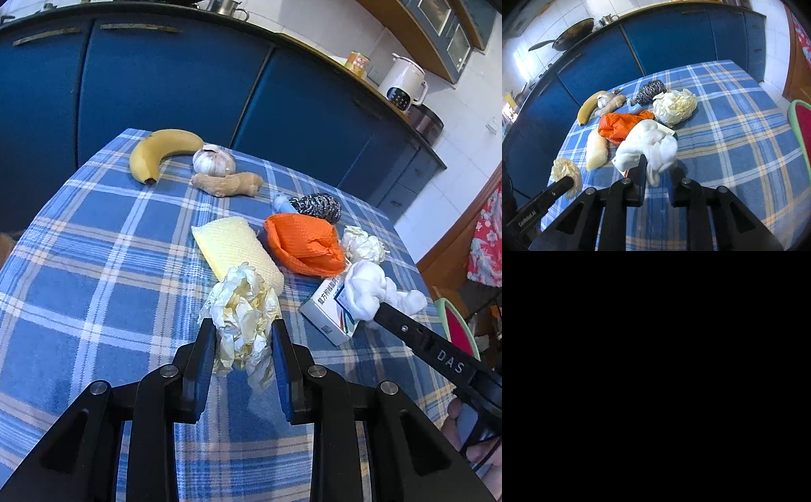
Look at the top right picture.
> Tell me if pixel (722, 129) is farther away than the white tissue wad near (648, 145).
Yep.
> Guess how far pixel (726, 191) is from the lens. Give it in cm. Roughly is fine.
~6 cm.
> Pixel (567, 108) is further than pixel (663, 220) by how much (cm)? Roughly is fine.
~41 cm.
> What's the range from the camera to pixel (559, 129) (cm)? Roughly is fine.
~56 cm.
